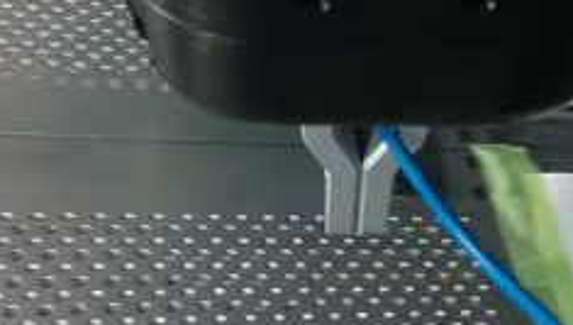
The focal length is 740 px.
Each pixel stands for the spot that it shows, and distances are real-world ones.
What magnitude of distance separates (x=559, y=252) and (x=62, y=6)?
1.495 ft

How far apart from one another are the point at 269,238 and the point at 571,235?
0.828ft

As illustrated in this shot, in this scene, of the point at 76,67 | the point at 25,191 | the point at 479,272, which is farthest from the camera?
the point at 76,67

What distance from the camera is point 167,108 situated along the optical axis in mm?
590

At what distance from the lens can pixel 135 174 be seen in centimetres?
54.7

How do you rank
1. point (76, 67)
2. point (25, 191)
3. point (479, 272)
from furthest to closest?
point (76, 67), point (479, 272), point (25, 191)

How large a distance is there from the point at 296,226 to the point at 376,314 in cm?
8.8

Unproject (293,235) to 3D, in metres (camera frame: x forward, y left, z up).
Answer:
(0.546, -0.005, -0.054)

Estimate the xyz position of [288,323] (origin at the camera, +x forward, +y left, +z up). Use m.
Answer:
(0.501, -0.002, -0.109)

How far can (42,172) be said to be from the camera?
1.745 ft

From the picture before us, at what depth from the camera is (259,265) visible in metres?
0.524

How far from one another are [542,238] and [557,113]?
0.486 ft

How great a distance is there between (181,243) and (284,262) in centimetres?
7.4

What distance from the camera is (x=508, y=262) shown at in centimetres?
56.9

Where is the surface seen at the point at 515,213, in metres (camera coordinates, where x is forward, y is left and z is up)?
(0.598, -0.186, -0.042)

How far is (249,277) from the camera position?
1.696ft

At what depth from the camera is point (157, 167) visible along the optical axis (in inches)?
21.86

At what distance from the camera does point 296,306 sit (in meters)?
0.511

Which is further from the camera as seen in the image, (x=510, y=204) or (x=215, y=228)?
(x=510, y=204)

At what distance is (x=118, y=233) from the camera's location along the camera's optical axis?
51.5cm

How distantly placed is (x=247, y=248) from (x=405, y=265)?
4.72 inches

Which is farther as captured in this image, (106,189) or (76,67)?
(76,67)

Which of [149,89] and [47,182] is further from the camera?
[149,89]
